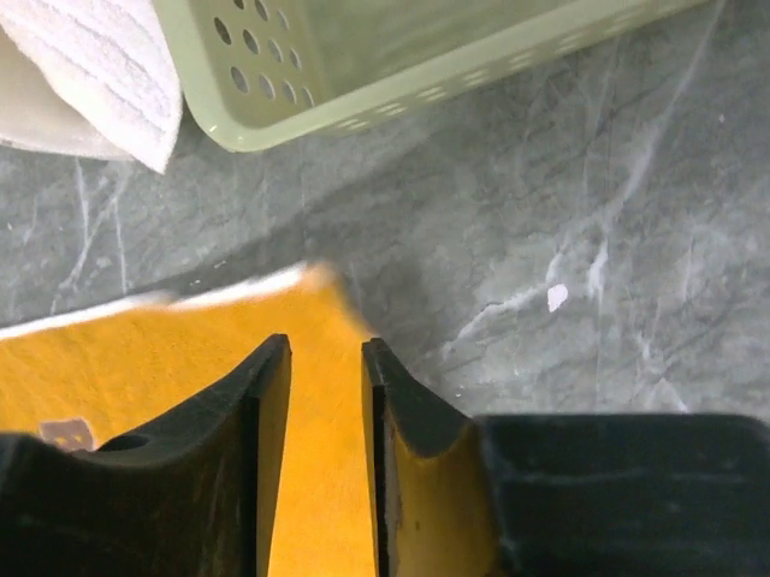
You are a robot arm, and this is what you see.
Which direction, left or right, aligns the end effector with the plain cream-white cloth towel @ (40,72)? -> left
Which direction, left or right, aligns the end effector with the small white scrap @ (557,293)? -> right
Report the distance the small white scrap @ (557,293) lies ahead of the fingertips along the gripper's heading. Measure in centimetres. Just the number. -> 4.7
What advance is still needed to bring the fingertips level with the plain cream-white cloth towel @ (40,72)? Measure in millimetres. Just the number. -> 131
